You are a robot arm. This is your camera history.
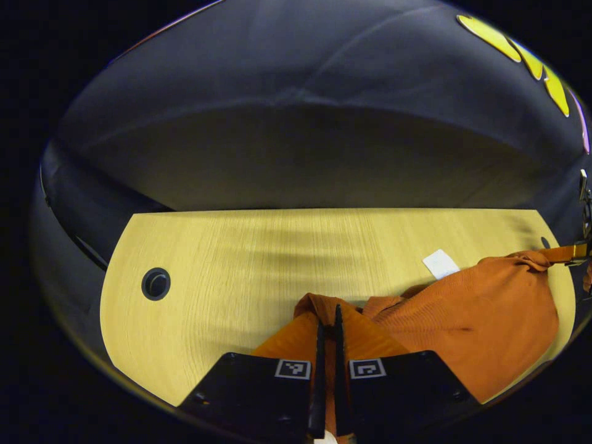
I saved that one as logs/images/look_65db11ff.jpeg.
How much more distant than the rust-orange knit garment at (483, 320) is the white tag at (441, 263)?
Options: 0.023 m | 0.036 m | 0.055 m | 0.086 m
0.086 m
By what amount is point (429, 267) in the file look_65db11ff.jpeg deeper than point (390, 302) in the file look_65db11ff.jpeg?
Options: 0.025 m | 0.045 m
0.045 m
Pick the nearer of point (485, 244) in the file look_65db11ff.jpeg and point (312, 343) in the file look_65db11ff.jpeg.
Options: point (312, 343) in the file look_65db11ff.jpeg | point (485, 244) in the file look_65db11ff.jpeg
point (312, 343) in the file look_65db11ff.jpeg
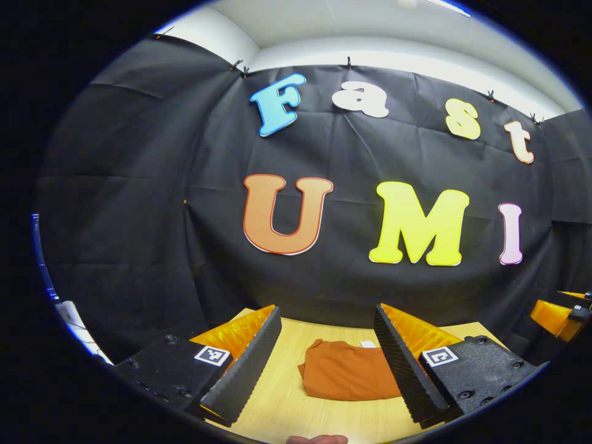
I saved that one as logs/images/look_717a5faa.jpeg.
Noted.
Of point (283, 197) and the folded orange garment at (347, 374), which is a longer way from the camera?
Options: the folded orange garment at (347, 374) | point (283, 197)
point (283, 197)
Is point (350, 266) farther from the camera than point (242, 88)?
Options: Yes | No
No
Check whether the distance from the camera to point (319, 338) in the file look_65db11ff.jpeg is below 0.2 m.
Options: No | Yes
Yes
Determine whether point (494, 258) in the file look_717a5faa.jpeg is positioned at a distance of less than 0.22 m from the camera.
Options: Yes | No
No
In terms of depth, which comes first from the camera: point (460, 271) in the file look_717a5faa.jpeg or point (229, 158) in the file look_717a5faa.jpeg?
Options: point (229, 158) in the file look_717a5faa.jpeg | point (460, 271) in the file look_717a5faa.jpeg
point (460, 271) in the file look_717a5faa.jpeg
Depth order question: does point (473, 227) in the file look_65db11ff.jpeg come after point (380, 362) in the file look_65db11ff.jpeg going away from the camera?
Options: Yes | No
Yes
